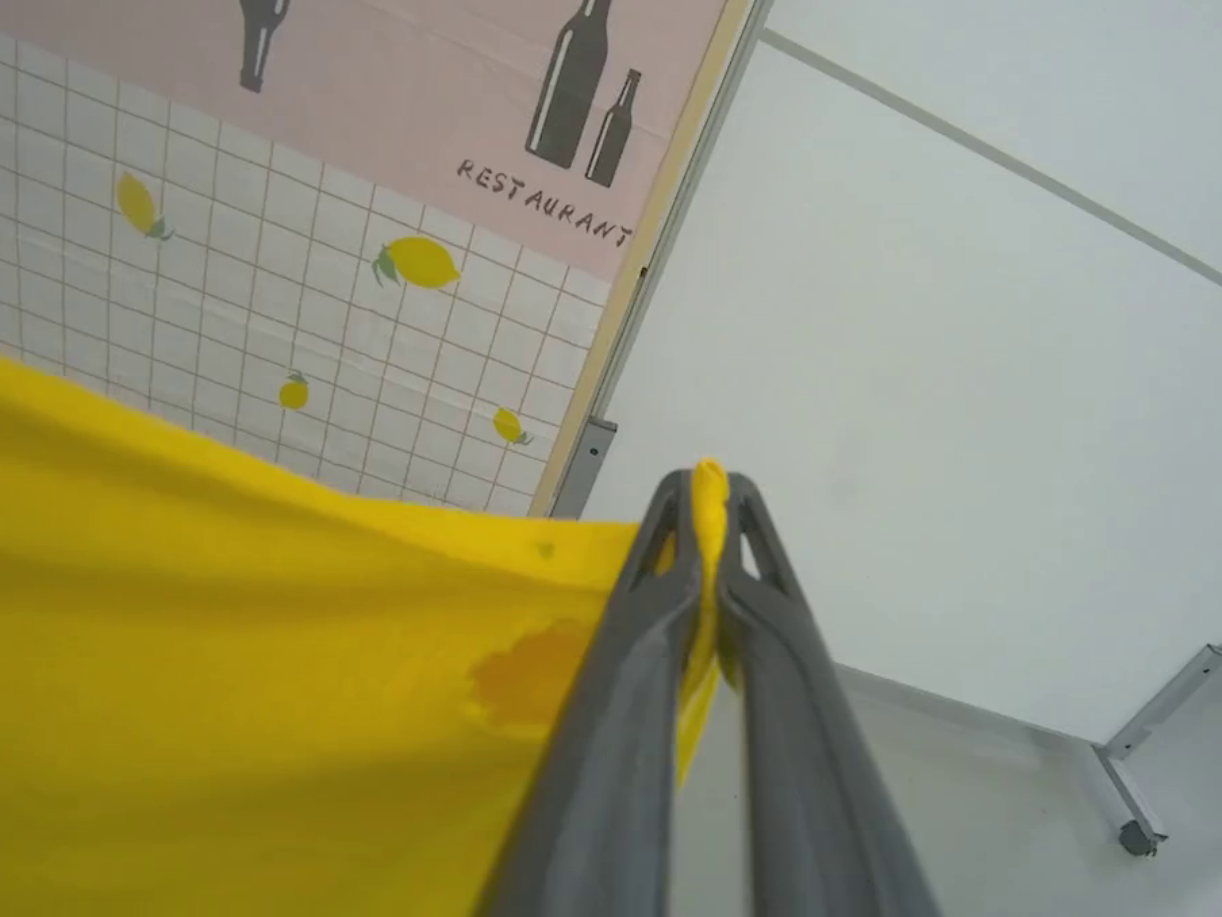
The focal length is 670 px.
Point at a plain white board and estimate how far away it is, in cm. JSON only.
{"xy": [1053, 448], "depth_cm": 98.6}
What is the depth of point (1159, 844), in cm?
112.8
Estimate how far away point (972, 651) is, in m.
1.162
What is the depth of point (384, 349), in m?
0.708
